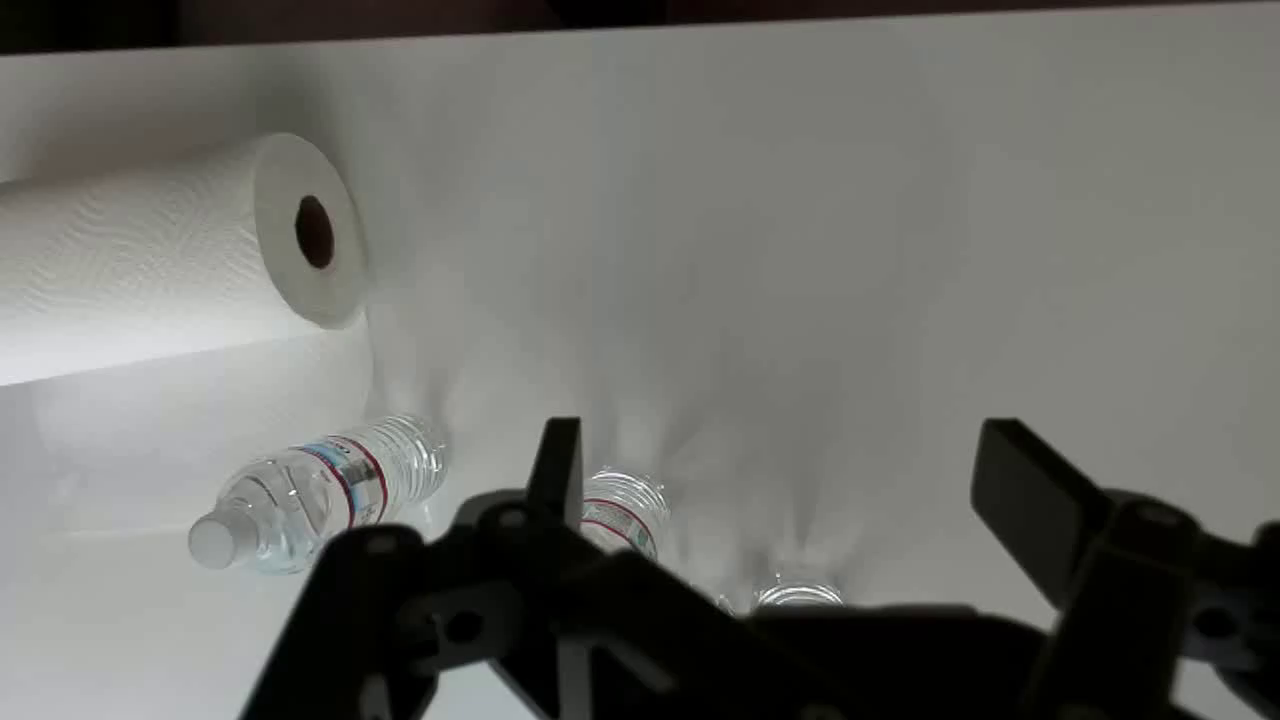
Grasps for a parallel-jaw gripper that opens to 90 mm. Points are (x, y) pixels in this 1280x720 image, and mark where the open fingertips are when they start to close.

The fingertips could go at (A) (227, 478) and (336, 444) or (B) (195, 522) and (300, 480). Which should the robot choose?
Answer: B

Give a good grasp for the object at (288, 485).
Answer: [[242, 446], [275, 610]]

